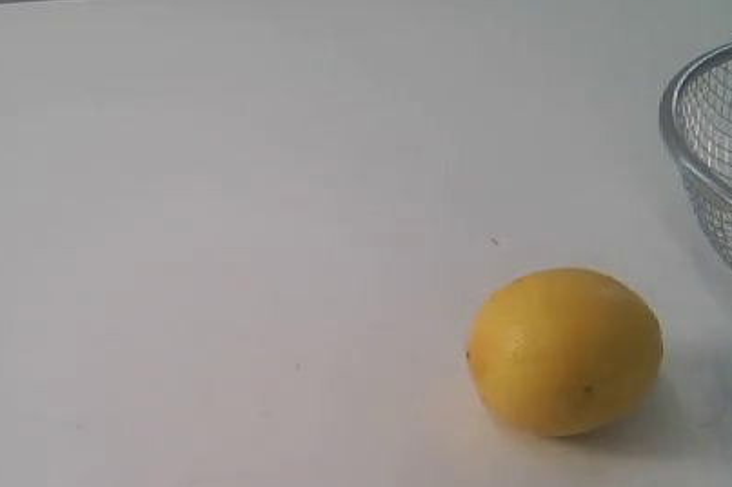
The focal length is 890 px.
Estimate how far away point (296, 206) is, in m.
0.434
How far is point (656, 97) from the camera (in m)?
0.502
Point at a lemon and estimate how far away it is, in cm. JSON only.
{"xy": [567, 351], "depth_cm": 27.4}
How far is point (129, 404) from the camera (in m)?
0.332
